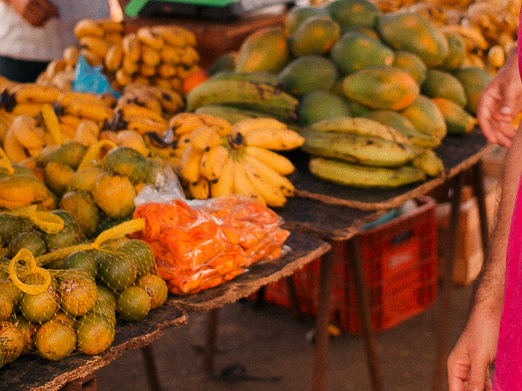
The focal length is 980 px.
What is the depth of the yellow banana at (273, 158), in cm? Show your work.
Edges: (248, 146), (291, 172)
Physical span ≈ 16.1 cm
Span in pixels = √((291 - 248)² + (172 - 146)²) = 50 px
Distance = focal length · physical span / span in pixels = 980 · 16.1 / 50 = 315.6 cm
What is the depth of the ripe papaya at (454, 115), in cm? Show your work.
Edges: (445, 98), (462, 134)
Physical span ≈ 14.7 cm
Span in pixels = √((462 - 445)² + (134 - 98)²) = 40 px
Distance = focal length · physical span / span in pixels = 980 · 14.7 / 40 = 360.1 cm
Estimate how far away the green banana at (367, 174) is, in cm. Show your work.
Edges: (309, 170), (423, 179)
Physical span ≈ 37.0 cm
Span in pixels = √((423 - 309)² + (179 - 170)²) = 114 px
Distance = focal length · physical span / span in pixels = 980 · 37.0 / 114 = 318.1 cm
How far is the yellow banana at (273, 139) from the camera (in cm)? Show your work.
Edges: (244, 139), (303, 138)
Physical span ≈ 19.5 cm
Span in pixels = √((303 - 244)² + (139 - 138)²) = 59 px
Distance = focal length · physical span / span in pixels = 980 · 19.5 / 59 = 323.9 cm
